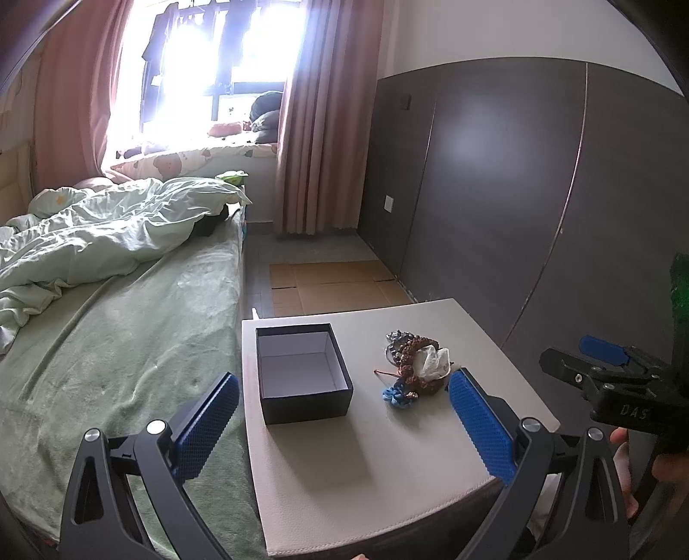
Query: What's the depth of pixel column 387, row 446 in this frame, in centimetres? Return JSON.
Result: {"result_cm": 28.0}
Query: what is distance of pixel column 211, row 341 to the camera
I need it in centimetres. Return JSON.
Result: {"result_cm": 38.7}
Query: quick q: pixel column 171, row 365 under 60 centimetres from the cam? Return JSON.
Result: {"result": true}
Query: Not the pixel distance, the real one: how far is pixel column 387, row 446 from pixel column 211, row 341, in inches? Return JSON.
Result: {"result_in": 12.1}
